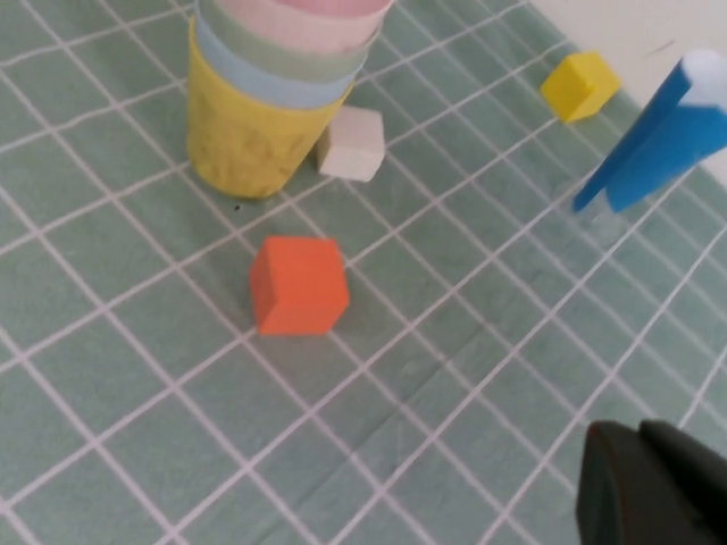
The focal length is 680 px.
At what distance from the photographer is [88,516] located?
266 mm

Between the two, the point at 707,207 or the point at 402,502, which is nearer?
the point at 402,502

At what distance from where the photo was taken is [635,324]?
1.433 feet

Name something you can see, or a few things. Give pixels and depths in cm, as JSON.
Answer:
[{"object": "small white cube", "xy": [353, 143], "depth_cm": 38.6}]

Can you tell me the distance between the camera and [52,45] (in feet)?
1.229

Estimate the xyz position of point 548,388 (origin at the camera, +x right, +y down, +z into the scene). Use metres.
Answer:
(0.107, 0.060, 0.383)

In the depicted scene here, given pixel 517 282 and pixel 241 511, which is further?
pixel 517 282

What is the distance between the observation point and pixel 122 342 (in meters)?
0.306

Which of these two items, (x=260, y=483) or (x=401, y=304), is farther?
(x=401, y=304)

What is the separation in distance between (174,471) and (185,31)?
266mm

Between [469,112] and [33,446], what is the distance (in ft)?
1.141

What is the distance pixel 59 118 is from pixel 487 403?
0.871ft

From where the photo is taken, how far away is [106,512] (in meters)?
0.269

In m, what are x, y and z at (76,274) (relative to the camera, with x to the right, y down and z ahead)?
(-0.126, -0.003, 0.314)

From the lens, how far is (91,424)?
0.283 metres

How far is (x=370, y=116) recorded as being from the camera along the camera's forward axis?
15.82 inches

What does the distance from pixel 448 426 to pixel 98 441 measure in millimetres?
164

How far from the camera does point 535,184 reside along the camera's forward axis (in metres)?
0.471
